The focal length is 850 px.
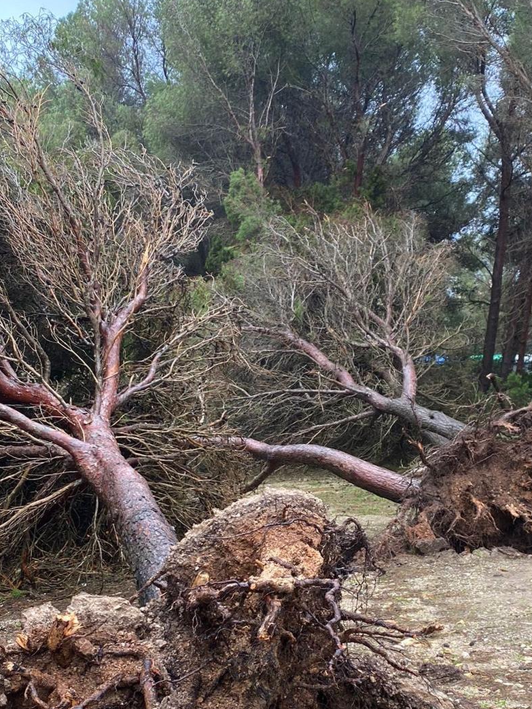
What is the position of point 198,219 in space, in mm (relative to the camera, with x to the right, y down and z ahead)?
(-709, -1410, 9203)

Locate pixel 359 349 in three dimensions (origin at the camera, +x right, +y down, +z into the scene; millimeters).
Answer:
(1478, -59, 13484)

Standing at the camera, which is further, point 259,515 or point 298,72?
point 298,72

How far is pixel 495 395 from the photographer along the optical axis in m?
10.2

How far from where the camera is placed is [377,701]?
3.33 metres

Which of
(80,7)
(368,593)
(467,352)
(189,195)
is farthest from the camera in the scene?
(80,7)

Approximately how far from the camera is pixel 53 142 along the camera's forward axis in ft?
37.4

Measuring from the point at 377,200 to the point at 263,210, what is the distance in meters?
3.31

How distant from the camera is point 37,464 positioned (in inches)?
268

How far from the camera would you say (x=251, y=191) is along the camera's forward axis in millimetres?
19034

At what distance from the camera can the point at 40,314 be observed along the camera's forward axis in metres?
8.68

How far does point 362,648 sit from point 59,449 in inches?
138

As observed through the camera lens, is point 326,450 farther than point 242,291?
No

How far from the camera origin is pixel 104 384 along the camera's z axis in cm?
749

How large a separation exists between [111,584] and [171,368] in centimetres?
207

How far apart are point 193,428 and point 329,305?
5635 millimetres

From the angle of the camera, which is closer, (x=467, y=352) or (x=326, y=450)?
(x=326, y=450)

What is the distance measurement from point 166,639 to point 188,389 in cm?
484

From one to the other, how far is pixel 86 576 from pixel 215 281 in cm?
566

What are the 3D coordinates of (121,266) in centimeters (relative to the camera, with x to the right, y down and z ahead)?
(-136, -81, 813)

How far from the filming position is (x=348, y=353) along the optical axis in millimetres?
12827

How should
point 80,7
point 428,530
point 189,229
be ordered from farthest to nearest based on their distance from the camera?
point 80,7 > point 189,229 > point 428,530

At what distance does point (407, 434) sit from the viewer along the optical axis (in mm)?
12001
